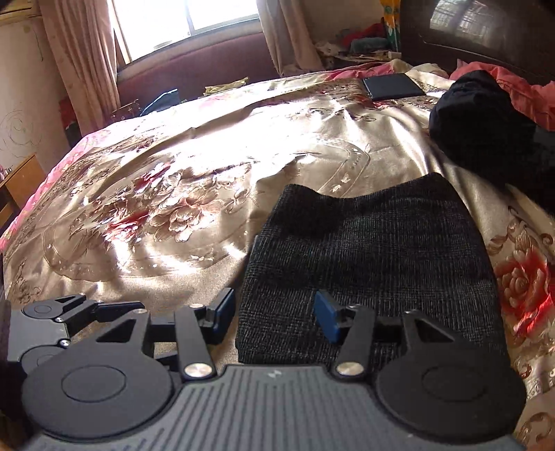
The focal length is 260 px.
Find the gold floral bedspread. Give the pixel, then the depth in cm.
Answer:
[208, 167], 45.4 cm

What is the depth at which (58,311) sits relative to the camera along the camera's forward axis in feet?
0.50

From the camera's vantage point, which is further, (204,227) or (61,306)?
(204,227)

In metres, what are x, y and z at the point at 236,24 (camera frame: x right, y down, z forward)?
(-0.306, -1.706, 1.596)

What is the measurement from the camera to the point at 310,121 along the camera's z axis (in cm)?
51.3

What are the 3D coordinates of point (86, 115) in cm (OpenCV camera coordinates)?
(-175.6, -110.1, 176.4)

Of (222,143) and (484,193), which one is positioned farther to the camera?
(222,143)

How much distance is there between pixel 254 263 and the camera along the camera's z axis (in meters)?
0.21

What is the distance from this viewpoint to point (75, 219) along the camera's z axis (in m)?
0.47

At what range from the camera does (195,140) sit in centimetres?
59.2

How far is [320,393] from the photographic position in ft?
0.16

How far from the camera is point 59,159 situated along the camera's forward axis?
1795 millimetres

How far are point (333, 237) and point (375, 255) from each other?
0.135 ft

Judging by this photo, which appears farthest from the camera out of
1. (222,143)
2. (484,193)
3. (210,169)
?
(222,143)

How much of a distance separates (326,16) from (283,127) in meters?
1.73

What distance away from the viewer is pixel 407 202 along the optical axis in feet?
0.75

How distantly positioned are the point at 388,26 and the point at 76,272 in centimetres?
185.2

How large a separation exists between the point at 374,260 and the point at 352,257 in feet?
0.06
